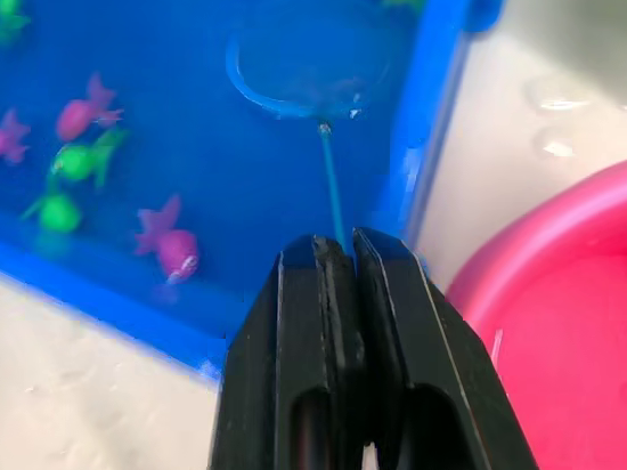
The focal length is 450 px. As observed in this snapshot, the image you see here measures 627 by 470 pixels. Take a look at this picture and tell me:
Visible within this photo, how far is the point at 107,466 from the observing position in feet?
0.77

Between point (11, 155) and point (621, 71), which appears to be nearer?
point (621, 71)

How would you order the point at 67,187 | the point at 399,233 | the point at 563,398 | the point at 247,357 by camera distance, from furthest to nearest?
the point at 67,187 > the point at 563,398 > the point at 399,233 > the point at 247,357

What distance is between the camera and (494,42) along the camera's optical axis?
187 millimetres

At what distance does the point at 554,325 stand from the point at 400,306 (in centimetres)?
12.4

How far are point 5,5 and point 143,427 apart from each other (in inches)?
9.54

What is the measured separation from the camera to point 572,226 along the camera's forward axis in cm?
10.8

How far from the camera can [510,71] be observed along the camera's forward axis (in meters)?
0.19

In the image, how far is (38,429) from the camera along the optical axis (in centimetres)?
25.6

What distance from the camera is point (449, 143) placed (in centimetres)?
18.7

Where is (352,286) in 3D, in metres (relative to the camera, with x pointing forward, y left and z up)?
(0.074, -0.006, -0.009)

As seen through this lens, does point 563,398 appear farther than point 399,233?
Yes

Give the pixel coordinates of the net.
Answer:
[311,59]

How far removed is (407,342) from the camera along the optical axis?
60 millimetres

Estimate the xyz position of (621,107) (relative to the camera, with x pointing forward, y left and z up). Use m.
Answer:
(0.172, -0.121, 0.050)

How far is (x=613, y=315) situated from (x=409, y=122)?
110 mm

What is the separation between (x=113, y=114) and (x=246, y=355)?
197 millimetres

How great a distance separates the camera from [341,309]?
0.07 m
